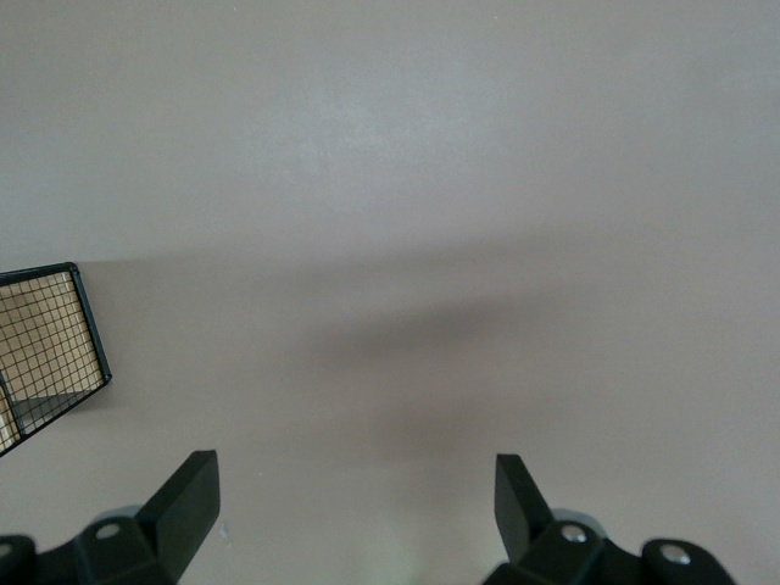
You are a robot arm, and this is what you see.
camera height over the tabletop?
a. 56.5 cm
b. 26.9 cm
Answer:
a
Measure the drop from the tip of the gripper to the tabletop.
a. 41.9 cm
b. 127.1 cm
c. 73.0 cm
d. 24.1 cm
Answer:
a
